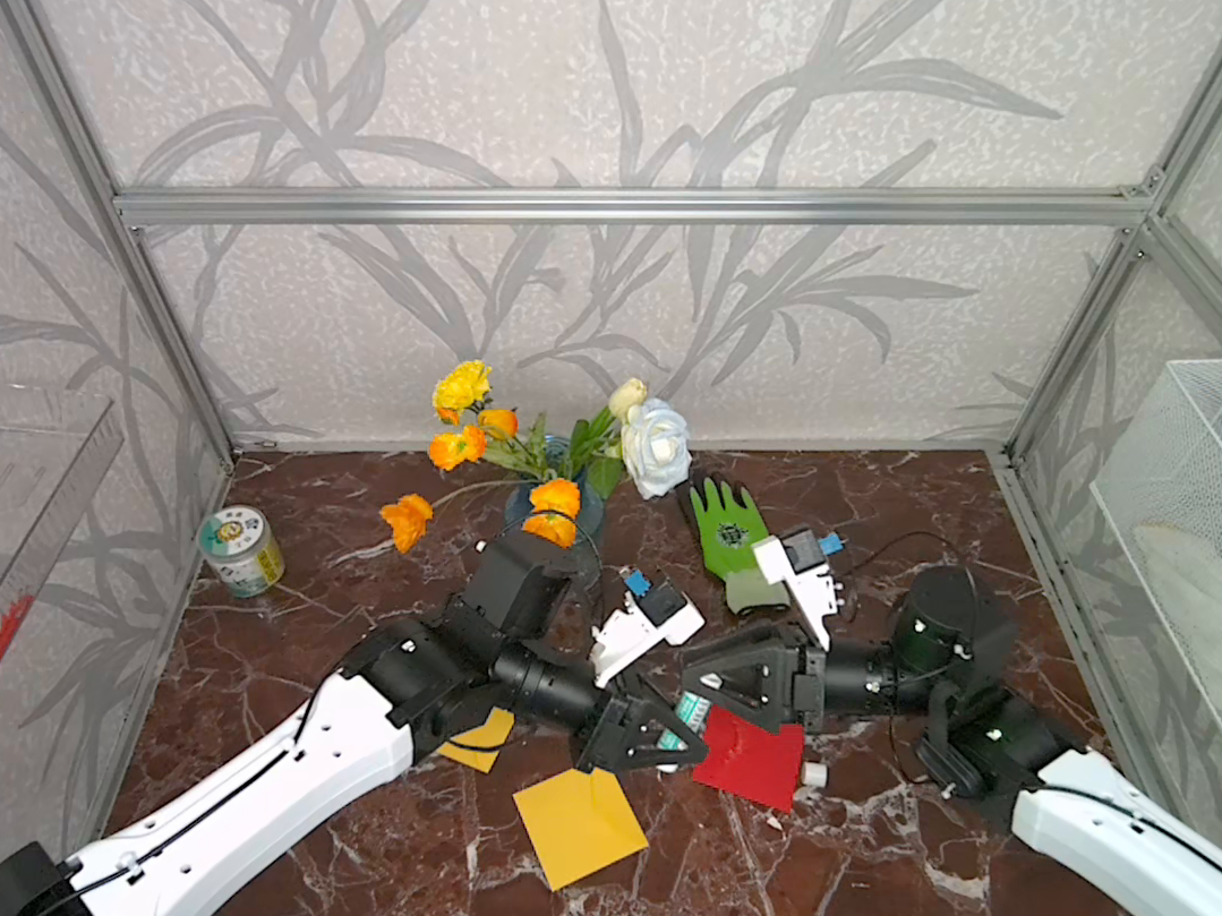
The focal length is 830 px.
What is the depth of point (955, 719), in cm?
57.8
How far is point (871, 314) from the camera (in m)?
1.11
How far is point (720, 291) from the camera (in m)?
1.08
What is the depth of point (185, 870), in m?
0.43
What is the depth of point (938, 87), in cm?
88.5
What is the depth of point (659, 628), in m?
0.61
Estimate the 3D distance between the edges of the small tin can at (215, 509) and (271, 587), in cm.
11.9
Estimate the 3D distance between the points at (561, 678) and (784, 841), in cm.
41.4
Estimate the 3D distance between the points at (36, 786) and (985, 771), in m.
0.90
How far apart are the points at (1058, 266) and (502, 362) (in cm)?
72.8
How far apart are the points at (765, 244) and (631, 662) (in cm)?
64.3
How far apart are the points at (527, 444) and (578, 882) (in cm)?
45.4
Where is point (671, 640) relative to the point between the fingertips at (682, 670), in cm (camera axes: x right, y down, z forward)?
-1.3, -2.9, -3.7
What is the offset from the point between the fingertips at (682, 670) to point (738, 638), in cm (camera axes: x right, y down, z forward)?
4.8, -2.3, 1.9
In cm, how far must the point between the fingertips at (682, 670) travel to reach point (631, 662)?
6.4
